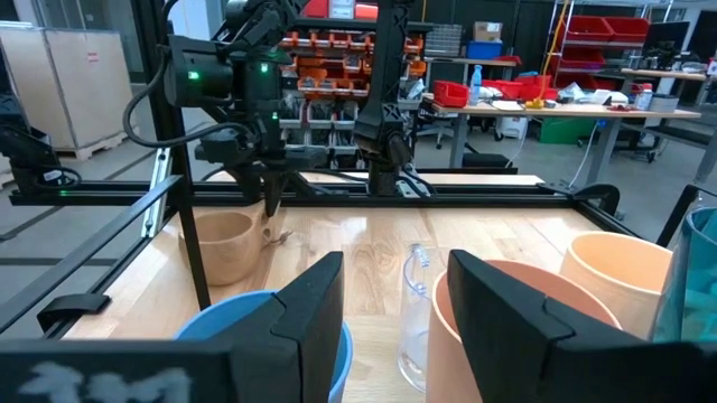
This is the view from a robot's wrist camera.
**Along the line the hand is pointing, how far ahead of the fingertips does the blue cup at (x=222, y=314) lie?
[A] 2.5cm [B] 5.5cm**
[B]

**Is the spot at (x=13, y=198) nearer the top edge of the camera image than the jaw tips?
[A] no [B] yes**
[B]

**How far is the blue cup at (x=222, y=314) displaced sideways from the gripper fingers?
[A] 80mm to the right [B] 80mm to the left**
[B]

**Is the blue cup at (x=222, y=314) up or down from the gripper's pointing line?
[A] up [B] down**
[B]

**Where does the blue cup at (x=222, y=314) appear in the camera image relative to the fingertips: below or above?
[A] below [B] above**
[A]

